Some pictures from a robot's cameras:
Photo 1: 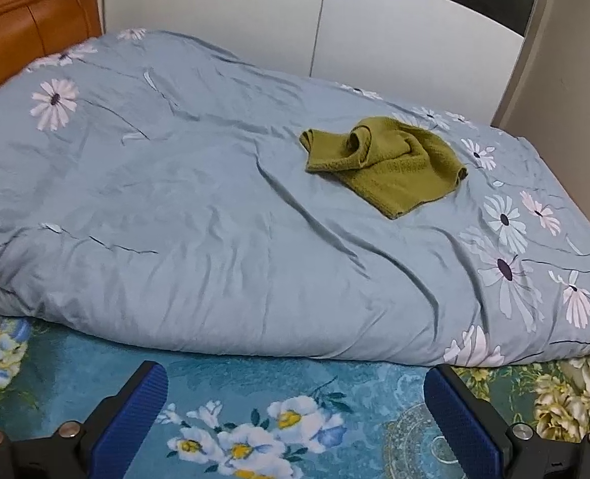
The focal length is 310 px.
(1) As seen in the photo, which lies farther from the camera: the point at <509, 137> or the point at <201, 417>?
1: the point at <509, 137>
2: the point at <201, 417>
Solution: 1
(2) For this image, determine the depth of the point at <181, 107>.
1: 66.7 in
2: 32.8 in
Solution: 2
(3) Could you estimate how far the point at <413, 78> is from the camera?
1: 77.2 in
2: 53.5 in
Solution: 2
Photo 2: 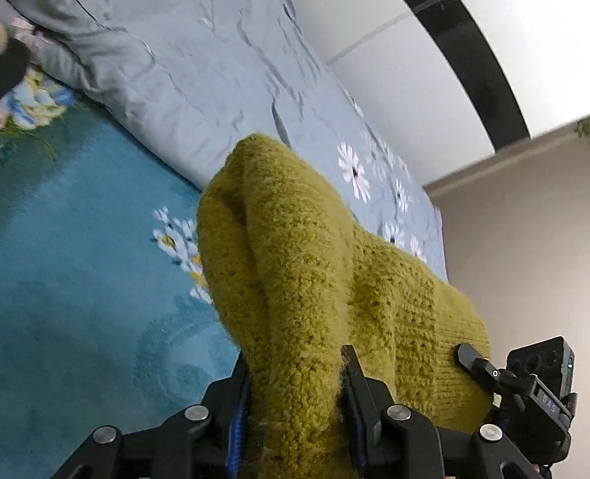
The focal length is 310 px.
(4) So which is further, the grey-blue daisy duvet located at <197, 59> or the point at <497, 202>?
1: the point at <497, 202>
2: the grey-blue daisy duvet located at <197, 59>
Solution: 1
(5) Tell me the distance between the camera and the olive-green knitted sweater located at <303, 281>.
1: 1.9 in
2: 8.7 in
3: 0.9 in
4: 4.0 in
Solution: 4
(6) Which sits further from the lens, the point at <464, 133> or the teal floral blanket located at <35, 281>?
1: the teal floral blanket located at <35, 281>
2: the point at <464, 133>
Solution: 2
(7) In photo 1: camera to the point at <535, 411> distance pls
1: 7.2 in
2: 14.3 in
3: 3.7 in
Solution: 2
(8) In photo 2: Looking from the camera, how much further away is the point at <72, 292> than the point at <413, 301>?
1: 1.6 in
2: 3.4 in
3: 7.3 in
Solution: 3
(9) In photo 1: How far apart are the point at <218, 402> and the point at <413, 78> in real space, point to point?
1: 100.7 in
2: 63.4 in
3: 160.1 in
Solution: 2
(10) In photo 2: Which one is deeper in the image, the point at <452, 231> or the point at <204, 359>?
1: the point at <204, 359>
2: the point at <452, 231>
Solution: 2
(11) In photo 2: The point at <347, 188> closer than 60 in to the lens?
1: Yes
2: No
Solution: 1
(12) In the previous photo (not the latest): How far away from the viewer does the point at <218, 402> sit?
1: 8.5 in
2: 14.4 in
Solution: 2
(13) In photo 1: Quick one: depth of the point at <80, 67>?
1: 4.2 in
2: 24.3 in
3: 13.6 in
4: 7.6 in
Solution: 2
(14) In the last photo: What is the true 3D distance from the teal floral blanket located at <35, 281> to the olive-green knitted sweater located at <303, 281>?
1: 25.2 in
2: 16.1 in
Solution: 2
